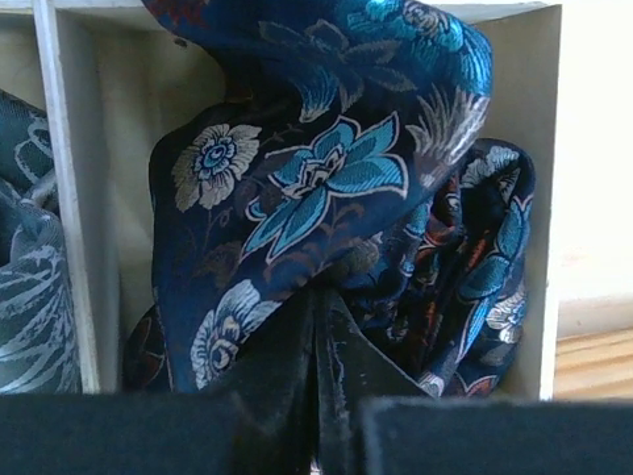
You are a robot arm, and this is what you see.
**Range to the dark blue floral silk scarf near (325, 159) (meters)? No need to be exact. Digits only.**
0.10

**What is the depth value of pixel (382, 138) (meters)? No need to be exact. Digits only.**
0.10

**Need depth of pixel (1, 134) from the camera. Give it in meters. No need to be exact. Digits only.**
0.14

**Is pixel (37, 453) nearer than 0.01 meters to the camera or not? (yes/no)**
no

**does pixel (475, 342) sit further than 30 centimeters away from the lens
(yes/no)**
no

